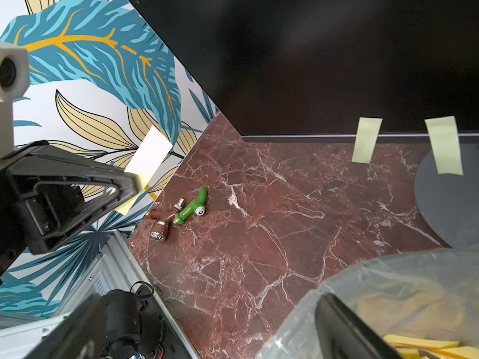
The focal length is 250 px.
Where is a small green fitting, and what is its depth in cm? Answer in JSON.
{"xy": [197, 206], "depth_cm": 57.4}
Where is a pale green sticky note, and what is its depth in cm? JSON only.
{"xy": [369, 124], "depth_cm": 25.5}
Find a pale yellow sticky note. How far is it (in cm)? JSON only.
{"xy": [442, 130], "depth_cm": 22.6}
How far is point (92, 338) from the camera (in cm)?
8.6
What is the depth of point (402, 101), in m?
0.22
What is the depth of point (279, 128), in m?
0.32
